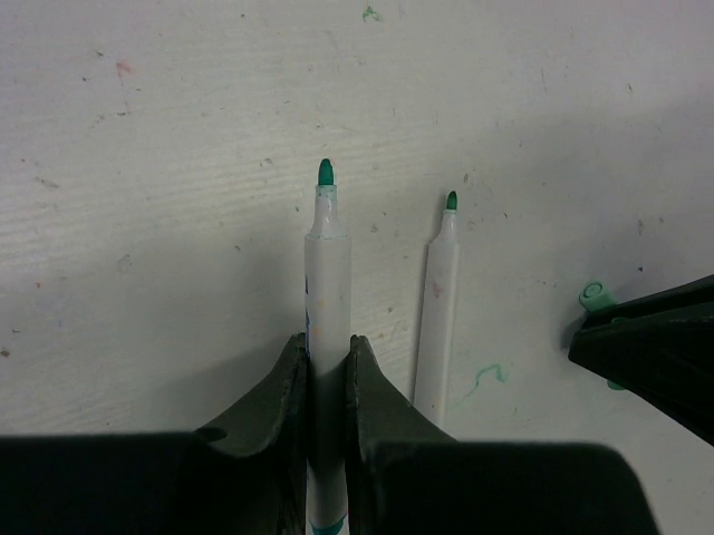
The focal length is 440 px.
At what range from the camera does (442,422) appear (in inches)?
6.20

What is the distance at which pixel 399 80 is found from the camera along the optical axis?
0.160 meters

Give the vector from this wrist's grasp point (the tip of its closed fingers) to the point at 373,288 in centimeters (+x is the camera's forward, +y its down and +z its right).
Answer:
(1.2, -1.8, 1.1)

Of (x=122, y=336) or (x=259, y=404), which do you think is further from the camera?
(x=122, y=336)

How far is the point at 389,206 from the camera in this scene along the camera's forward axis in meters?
0.161

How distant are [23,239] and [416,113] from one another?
13.3 centimetres

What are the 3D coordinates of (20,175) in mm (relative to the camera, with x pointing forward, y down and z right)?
(121, -27, -97)

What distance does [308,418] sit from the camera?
11.2cm

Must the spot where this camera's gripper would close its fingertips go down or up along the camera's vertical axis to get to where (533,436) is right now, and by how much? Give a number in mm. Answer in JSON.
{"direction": "down", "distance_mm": 49}

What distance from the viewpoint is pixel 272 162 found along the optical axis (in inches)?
5.72

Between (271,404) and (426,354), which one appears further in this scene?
(426,354)

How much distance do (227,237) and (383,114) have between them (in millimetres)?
71

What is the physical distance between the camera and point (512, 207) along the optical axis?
0.594ft

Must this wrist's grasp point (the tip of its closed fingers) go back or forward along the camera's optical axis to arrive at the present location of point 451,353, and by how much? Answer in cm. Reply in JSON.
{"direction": "forward", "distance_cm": 2.6}

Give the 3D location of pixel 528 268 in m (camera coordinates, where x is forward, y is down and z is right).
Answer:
(0.185, -0.001, 0.070)

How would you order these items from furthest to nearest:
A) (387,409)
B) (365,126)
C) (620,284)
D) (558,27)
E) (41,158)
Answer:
(620,284), (558,27), (365,126), (41,158), (387,409)

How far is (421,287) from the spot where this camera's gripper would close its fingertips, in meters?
0.040

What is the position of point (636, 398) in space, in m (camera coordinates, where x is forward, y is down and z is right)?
(0.213, 0.063, 0.135)

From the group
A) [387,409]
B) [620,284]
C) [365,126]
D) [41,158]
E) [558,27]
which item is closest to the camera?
[387,409]

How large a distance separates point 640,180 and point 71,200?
9.21 inches

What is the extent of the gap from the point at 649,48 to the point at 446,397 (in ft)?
0.625

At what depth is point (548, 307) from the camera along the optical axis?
190 mm

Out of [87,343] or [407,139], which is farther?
[407,139]

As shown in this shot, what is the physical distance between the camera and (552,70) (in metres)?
0.185

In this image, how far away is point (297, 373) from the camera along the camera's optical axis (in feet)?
0.342

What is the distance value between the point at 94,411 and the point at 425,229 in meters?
0.126

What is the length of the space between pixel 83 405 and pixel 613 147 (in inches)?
9.18
